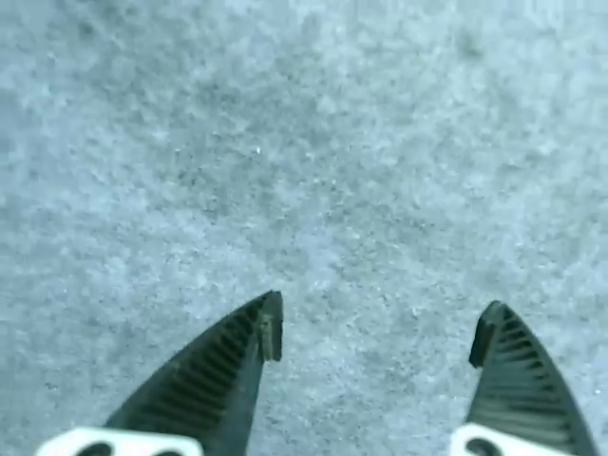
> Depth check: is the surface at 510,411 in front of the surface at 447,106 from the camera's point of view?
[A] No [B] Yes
[B] Yes
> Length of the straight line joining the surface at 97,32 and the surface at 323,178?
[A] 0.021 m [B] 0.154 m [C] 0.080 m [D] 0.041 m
[C] 0.080 m
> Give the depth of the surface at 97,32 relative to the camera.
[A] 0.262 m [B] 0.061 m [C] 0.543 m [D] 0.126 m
[D] 0.126 m
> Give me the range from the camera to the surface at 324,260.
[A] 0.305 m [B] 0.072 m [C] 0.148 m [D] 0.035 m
[C] 0.148 m
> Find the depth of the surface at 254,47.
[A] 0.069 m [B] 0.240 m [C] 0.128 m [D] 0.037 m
[C] 0.128 m
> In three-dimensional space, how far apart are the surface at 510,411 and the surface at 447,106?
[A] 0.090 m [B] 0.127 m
[A] 0.090 m
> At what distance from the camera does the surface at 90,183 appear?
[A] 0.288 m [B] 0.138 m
[B] 0.138 m
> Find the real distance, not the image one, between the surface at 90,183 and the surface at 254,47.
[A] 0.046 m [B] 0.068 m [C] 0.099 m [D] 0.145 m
[B] 0.068 m
